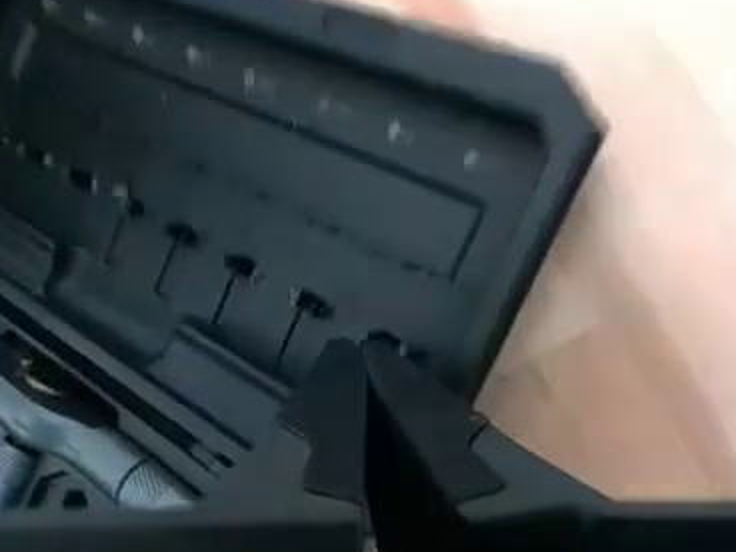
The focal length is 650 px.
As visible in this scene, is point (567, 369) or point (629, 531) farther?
point (567, 369)

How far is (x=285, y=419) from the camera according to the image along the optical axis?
7.6cm

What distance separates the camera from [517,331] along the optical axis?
4.89 inches

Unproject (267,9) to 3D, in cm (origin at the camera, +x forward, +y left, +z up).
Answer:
(13.2, 2.1, 5.5)

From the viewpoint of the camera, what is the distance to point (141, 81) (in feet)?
0.477

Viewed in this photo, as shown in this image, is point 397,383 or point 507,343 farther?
point 507,343

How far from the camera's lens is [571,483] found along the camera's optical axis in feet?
0.215

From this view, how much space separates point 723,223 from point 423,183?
51 millimetres

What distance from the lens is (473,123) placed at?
0.122 metres

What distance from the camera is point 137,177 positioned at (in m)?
0.144

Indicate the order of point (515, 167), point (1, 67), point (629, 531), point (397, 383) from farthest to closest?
point (1, 67), point (515, 167), point (397, 383), point (629, 531)

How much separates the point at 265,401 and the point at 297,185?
4.4 cm

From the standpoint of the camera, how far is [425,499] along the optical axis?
7.0 centimetres

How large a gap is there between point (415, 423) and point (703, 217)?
2.76 inches

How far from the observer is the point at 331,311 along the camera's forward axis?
12.9 centimetres

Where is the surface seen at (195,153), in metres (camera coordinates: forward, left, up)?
(0.140, 0.038, 0.027)

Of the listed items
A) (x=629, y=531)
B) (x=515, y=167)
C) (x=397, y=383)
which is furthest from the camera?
(x=515, y=167)

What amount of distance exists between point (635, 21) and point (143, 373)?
120 millimetres

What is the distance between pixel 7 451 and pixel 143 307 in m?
0.043

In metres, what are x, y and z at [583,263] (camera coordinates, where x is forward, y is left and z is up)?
(0.121, -0.038, 0.002)

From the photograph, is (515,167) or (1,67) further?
(1,67)

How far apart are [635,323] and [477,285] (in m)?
0.027

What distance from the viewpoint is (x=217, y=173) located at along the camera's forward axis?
5.44 inches
